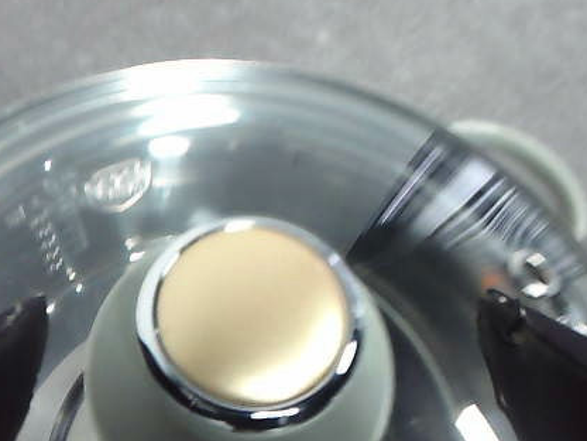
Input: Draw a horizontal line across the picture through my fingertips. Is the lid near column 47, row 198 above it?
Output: Yes.
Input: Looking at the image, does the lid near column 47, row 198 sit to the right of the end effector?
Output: no
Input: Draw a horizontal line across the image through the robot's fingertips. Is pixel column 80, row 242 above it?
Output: Yes.
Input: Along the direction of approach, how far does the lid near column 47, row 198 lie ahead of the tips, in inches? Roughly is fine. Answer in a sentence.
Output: For the fingertips to be even with the lid near column 47, row 198, the arm must advance 4 inches.
